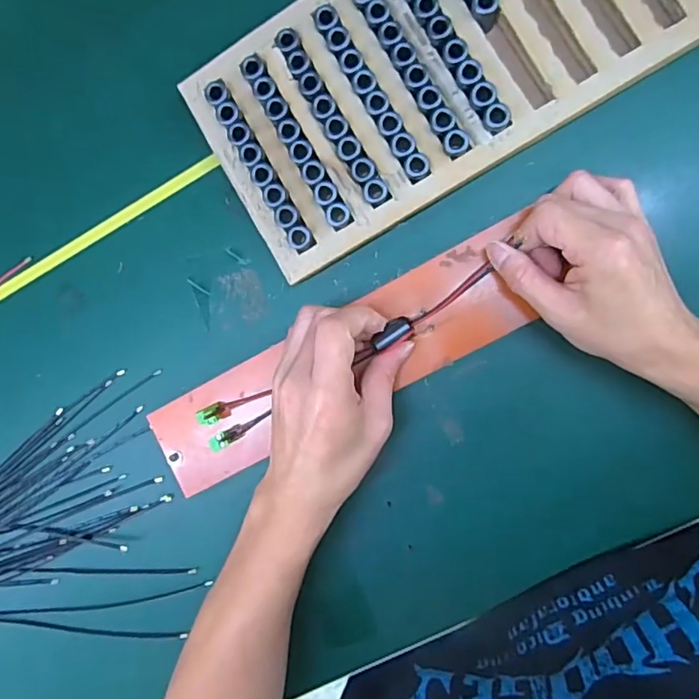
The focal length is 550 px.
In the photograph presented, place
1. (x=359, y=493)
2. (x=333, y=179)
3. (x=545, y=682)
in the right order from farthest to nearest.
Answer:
(x=359, y=493)
(x=333, y=179)
(x=545, y=682)

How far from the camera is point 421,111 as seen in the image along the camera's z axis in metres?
0.37

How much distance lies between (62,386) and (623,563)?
43.7cm

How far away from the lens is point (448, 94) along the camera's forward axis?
371mm

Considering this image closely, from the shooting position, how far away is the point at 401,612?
42.8 centimetres

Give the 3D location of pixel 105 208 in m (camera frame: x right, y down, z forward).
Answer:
(-0.201, -0.117, 0.444)

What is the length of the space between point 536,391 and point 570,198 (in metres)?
0.13

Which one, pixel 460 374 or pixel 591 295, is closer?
pixel 591 295

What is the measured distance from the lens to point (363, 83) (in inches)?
14.54

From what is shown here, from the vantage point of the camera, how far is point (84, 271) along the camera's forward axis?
0.44 metres

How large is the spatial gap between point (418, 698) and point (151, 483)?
0.804ft

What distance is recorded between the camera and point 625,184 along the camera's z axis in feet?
1.17

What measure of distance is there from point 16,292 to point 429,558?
1.299 feet

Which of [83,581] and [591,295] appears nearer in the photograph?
[591,295]

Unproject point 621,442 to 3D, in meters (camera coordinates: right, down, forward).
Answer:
(0.184, 0.061, 0.378)

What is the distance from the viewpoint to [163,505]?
0.44m

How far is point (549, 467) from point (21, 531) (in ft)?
1.39

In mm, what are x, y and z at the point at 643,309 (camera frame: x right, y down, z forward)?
(169, -25, 317)

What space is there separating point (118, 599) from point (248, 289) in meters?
0.27

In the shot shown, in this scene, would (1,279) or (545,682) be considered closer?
(545,682)

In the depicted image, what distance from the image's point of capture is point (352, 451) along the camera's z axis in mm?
356

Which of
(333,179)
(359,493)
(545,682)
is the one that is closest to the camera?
(545,682)

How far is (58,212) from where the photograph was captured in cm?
44.1
